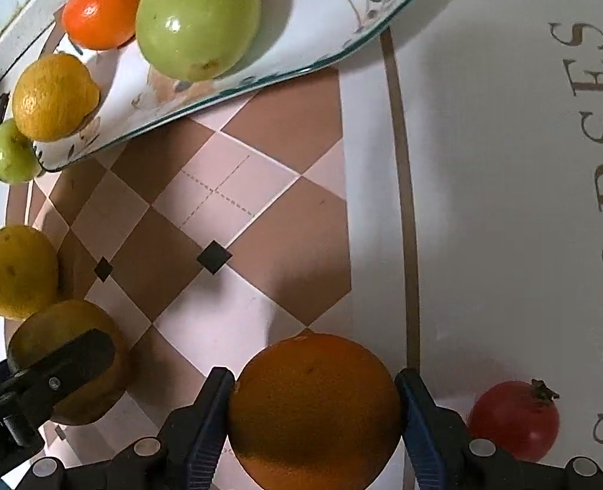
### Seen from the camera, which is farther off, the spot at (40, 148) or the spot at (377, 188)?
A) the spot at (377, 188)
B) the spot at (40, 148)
B

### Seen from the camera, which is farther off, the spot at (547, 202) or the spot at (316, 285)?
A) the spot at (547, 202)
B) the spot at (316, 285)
B

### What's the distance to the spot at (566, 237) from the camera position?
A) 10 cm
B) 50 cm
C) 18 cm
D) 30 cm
A

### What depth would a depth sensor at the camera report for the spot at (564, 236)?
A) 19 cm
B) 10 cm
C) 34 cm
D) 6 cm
B

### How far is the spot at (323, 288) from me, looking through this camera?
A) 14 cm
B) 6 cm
A

